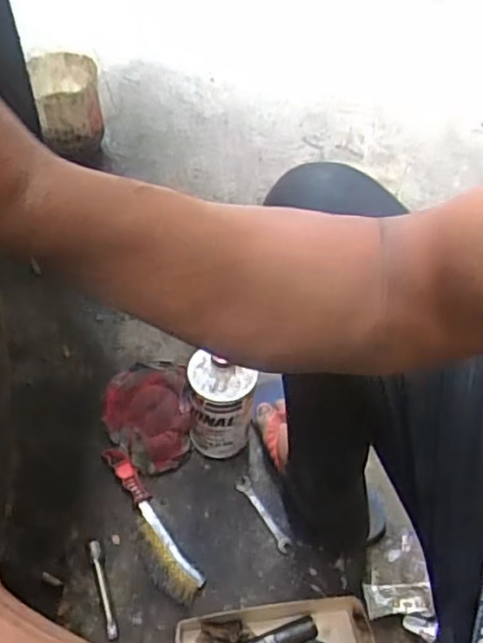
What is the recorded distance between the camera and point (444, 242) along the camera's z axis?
32.2 centimetres

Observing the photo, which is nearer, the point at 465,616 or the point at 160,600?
the point at 465,616

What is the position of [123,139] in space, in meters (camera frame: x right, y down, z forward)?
(-0.241, -0.369, 1.293)

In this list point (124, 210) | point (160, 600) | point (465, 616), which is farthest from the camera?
point (160, 600)

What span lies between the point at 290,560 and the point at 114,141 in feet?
2.95

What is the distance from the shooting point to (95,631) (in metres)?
0.73

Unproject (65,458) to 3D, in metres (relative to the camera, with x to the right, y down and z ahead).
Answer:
(-0.248, 0.193, 0.851)

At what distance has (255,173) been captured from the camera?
1.25 m

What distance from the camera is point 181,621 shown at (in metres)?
0.71

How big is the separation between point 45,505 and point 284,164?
0.81m

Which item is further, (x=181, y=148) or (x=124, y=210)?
(x=181, y=148)

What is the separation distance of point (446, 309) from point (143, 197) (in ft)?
0.56

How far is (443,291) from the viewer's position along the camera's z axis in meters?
0.33

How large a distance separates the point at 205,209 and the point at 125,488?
0.63 m

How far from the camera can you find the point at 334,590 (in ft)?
2.59

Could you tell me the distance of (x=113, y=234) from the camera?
0.25 meters

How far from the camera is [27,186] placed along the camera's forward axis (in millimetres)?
220

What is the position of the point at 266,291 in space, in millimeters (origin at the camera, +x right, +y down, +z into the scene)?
(12, -14, 308)

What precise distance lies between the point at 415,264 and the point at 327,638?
0.59 metres

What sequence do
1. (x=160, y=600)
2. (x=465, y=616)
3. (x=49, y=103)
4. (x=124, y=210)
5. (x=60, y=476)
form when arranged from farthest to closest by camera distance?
(x=49, y=103)
(x=60, y=476)
(x=160, y=600)
(x=465, y=616)
(x=124, y=210)

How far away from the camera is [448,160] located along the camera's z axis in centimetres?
130.7

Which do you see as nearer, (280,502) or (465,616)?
(465,616)

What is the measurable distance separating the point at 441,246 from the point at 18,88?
21.48 inches
